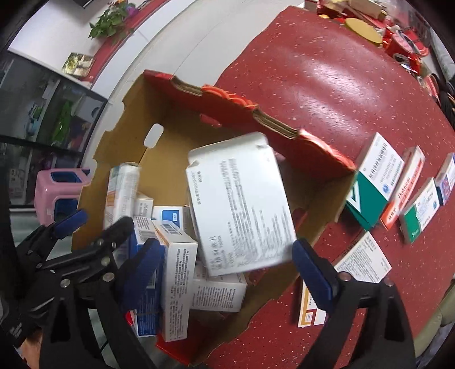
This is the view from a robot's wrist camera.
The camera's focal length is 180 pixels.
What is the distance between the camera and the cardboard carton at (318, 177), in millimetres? 188
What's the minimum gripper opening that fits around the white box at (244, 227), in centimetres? 7.4
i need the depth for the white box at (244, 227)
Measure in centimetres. 13.2
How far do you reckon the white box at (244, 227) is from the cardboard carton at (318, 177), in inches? 4.7
